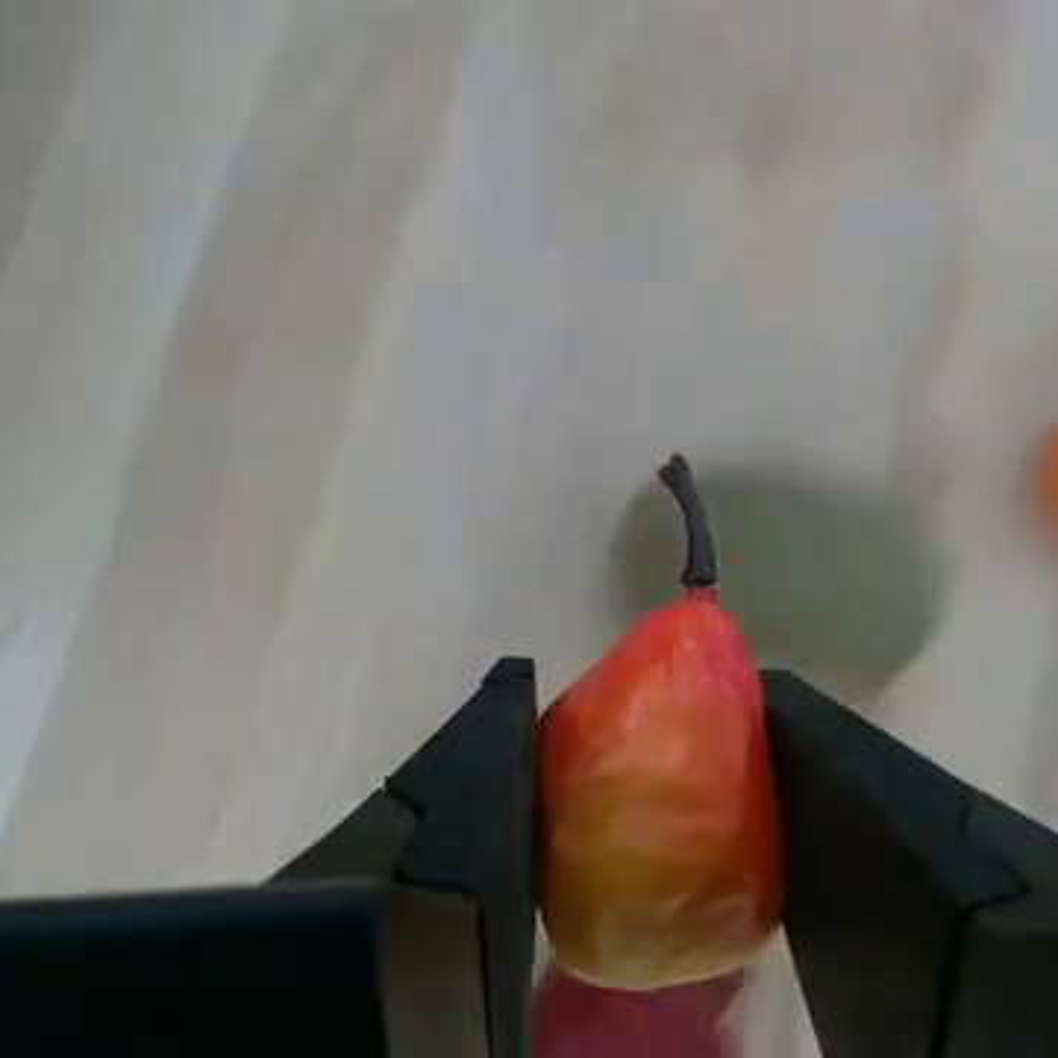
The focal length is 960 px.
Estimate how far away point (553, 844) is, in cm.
8.7
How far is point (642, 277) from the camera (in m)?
0.249
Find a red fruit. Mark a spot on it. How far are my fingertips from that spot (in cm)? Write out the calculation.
Where the fingertips would meet: pixel (651, 705), depth: about 11.0 cm
Red fruit: pixel (656, 797), depth: about 8.6 cm
Forward = object depth - fingertip depth = 8.6 - 11.0 = -2.4 cm
Right of the fingertips: about -0.2 cm
Down from the fingertips: about 0.4 cm
Distance = sqrt(forward^2 + right^2 + down^2) = sqrt((-2.4)^2 + (-0.2)^2 + 0.4^2) = 2.4 cm
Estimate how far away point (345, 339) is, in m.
0.242
